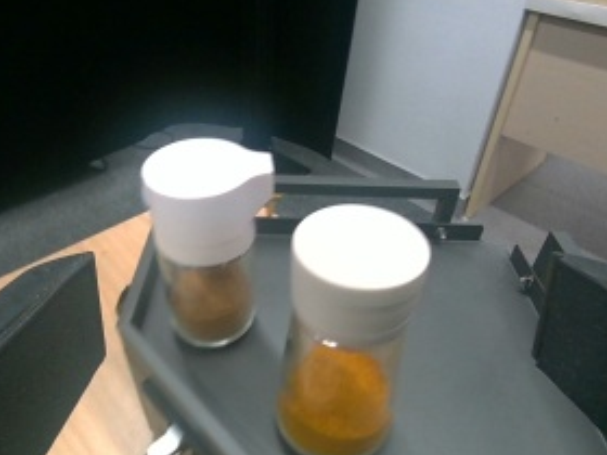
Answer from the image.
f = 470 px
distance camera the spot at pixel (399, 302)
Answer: Somewhere near 18.3 cm.
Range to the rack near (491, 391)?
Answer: Depth: 29.8 cm.
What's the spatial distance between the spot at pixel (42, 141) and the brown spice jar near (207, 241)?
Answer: Around 156.8 cm.
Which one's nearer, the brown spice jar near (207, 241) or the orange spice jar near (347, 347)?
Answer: Closer: the orange spice jar
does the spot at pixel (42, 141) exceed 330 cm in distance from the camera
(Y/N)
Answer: N
